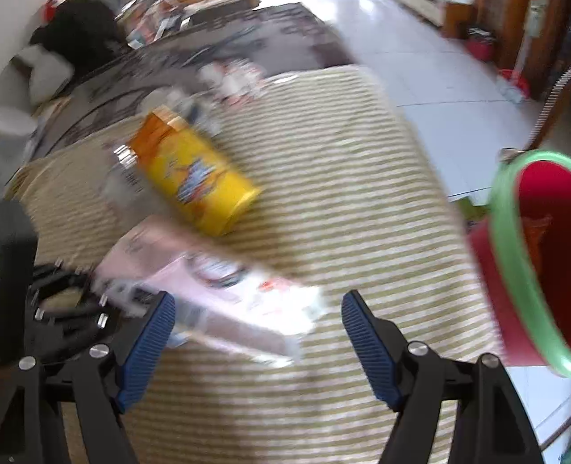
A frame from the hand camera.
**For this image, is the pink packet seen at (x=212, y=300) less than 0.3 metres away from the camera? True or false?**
True

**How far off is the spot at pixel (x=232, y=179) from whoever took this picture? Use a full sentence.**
The spot at pixel (x=232, y=179) lies at roughly 0.223 metres from the camera.

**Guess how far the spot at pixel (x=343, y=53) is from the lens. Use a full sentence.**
The distance from the camera to the spot at pixel (x=343, y=53) comes out to 0.372 metres.

